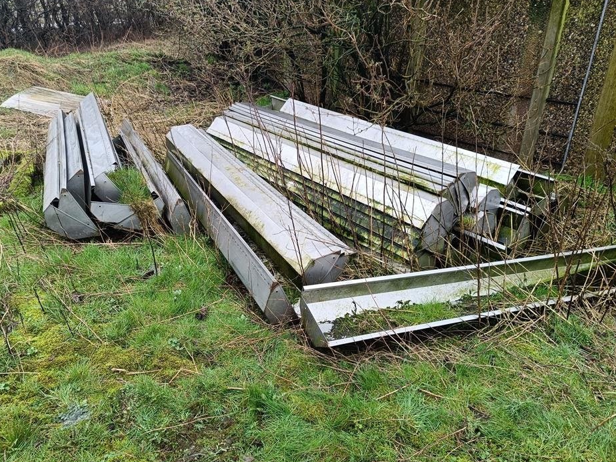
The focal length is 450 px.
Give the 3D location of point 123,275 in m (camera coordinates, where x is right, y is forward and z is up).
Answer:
(-1.48, 3.62, -0.36)

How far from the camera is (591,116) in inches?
196

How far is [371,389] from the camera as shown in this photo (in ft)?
8.39

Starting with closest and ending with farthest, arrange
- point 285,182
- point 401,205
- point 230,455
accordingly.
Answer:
1. point 230,455
2. point 401,205
3. point 285,182

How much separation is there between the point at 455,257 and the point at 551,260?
69 centimetres

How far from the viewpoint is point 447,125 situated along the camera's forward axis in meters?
6.14

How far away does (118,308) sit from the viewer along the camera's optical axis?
3272 millimetres

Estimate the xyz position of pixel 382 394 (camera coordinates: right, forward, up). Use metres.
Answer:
(0.42, 2.52, -0.92)

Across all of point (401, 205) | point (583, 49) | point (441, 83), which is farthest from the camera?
point (441, 83)

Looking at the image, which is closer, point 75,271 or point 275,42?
point 75,271

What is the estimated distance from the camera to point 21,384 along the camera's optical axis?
2602 millimetres

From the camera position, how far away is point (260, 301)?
3.10 metres

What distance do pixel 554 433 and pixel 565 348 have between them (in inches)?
27.7

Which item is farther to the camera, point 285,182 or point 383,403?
point 285,182

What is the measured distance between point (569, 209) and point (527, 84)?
113 inches

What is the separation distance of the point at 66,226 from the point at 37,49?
1174cm

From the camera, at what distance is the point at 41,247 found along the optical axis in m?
3.85

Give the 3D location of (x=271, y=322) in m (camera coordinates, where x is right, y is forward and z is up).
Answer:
(-0.25, 3.09, -0.63)

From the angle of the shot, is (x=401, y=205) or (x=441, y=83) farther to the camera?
(x=441, y=83)

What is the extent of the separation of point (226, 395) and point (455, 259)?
6.79 ft

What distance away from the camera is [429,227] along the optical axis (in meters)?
3.28

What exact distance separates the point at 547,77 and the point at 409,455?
4.16 m

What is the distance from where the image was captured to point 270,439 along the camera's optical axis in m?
2.30
